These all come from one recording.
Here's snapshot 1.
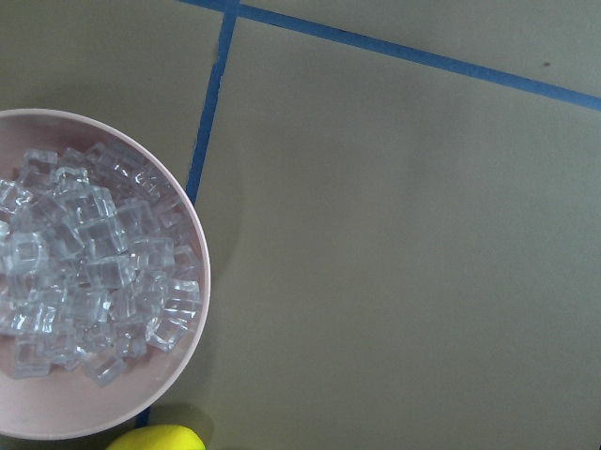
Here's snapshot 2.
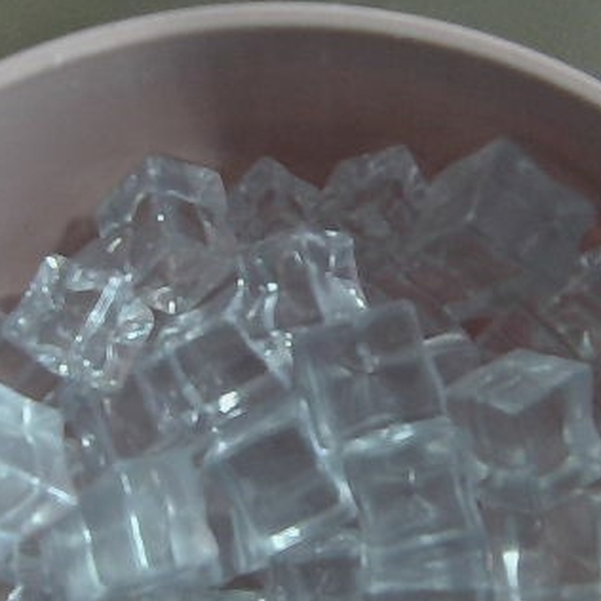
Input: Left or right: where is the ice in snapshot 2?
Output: right
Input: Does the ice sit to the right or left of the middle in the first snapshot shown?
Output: left
